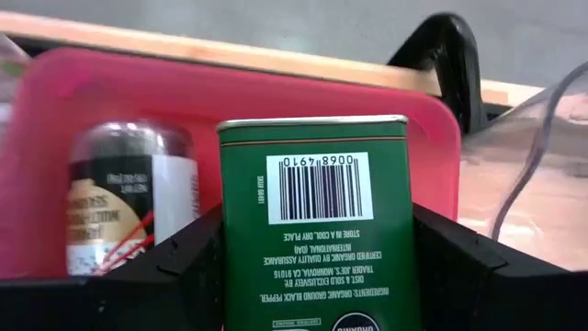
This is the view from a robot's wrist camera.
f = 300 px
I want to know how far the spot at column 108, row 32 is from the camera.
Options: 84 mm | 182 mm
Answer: 182 mm
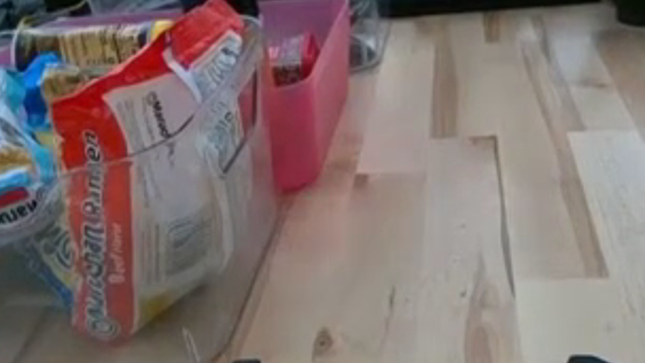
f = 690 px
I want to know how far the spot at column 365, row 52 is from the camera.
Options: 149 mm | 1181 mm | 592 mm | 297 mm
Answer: 592 mm
